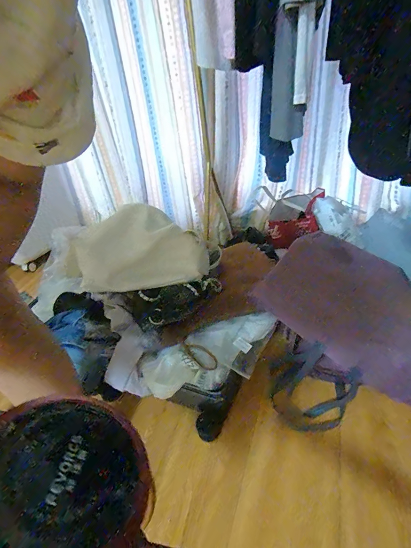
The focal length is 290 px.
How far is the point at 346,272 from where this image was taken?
3.063 ft

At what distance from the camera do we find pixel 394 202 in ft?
3.86

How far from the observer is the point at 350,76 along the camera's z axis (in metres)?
0.84

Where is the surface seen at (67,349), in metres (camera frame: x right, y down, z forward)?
(-0.350, 0.192, 0.734)

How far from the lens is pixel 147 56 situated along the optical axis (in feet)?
3.80

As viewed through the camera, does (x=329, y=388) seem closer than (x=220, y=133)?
Yes

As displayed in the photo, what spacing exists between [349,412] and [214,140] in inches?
42.92

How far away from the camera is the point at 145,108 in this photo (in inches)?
49.50

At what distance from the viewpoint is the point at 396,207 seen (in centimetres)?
118.1

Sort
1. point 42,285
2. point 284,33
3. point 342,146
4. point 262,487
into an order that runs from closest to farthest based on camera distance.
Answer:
point 262,487
point 284,33
point 42,285
point 342,146

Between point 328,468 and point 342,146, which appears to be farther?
point 342,146

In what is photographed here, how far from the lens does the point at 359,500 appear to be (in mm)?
594

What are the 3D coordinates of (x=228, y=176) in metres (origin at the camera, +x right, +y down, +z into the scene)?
(0.105, -0.450, 1.329)

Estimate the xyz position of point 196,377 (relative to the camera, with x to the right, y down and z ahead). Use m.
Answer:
(-0.021, 0.239, 0.668)

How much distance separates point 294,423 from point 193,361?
31.0 centimetres

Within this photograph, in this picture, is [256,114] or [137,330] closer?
[137,330]

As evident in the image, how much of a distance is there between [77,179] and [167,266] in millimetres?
1051

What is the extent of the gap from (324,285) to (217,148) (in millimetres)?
735

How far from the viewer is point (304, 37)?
2.278 feet

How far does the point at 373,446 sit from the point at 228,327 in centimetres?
41.9

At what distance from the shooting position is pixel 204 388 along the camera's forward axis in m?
0.66

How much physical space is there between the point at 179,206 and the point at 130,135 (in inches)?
15.18

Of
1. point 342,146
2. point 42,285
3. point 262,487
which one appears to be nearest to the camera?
point 262,487
